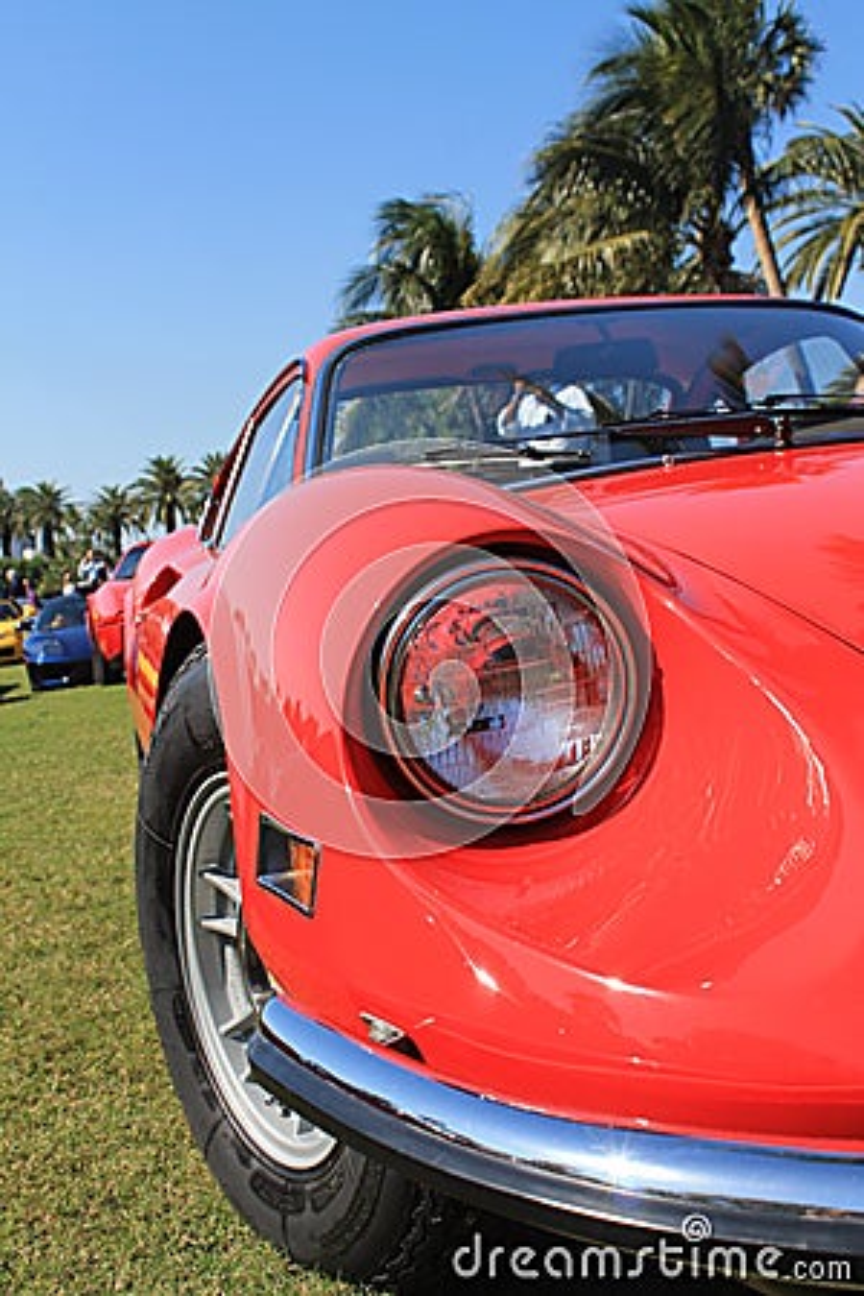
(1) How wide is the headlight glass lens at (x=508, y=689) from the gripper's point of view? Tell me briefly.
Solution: I'd estimate 0.18 m.
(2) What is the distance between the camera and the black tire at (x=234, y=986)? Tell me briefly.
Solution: I'd say 1.79 m.
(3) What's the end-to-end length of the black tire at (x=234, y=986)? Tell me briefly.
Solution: Best guess, 0.55 m.
